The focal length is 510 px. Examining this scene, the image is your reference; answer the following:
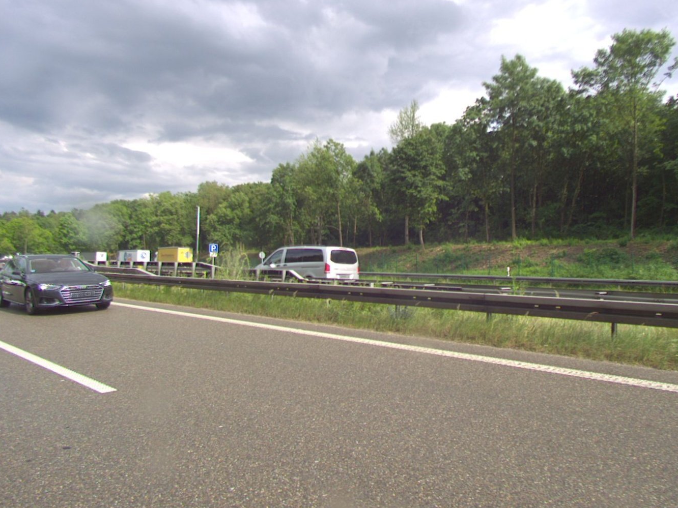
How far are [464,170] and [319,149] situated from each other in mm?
27782

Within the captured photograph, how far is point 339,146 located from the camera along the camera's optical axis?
210 ft

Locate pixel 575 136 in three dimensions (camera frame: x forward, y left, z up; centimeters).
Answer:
(4677, -2255, 1092)

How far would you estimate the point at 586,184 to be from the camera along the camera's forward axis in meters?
54.0

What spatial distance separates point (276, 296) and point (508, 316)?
5436 mm

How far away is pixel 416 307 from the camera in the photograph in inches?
363

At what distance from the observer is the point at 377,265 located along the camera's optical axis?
1701 cm

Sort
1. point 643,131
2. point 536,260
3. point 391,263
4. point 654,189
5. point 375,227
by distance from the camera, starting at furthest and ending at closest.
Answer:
point 375,227, point 654,189, point 643,131, point 536,260, point 391,263

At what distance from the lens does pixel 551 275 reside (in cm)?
3279

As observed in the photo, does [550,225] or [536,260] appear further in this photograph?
[550,225]

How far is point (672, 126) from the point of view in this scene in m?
41.6

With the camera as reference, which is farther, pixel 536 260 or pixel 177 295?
pixel 536 260

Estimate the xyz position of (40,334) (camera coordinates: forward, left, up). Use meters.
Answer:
(9.72, 5.44, -1.43)

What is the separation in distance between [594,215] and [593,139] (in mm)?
16280

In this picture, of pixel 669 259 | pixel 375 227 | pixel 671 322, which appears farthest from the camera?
pixel 375 227

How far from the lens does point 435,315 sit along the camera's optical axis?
9280 mm

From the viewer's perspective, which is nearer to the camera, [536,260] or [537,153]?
[536,260]

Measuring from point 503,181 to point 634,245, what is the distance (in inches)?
1074

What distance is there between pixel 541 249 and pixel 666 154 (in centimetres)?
1776

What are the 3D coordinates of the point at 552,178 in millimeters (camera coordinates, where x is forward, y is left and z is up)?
(50455, -21819, 7553)

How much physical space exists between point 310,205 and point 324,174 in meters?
9.77

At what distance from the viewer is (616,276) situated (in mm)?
29608

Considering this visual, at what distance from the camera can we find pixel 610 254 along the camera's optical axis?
32.3 m
